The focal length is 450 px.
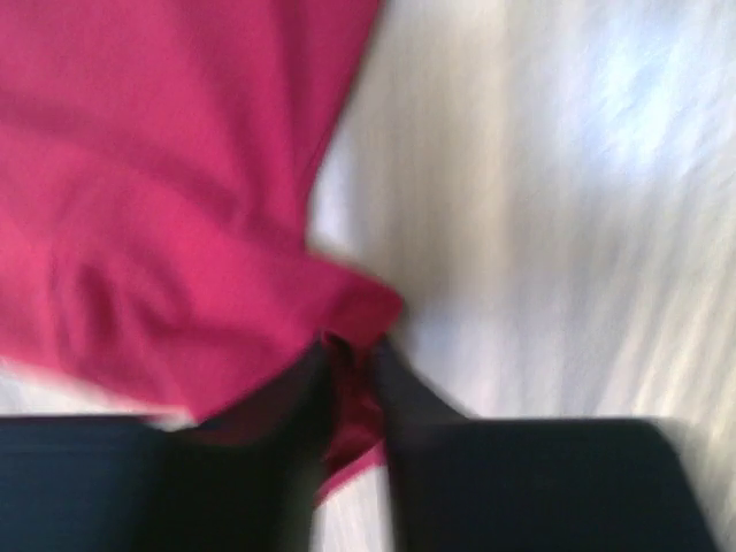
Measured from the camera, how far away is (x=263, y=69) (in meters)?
0.116

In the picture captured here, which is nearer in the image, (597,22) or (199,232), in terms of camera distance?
(597,22)

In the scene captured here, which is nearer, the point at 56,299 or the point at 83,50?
the point at 83,50

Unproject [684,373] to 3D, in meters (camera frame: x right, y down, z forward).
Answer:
(0.101, 0.029, 0.143)

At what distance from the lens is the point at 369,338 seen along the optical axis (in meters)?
0.144

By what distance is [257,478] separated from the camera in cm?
4.9

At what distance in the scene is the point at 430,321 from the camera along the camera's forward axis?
154 millimetres

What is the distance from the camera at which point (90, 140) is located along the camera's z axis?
0.137m

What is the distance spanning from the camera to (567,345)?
0.483ft

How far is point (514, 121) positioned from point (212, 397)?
0.141 m

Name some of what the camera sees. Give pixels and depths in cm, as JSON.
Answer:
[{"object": "red cloth", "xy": [150, 196], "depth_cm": 14.3}]

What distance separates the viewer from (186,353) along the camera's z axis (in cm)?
16.5

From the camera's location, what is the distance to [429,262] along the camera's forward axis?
0.142m

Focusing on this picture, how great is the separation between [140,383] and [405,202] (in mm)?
136

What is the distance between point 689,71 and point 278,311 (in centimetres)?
12.9

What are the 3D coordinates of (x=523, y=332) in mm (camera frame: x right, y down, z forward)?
(50, 17, 148)

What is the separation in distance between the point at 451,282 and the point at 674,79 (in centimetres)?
7.7

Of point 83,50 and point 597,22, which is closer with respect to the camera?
point 597,22
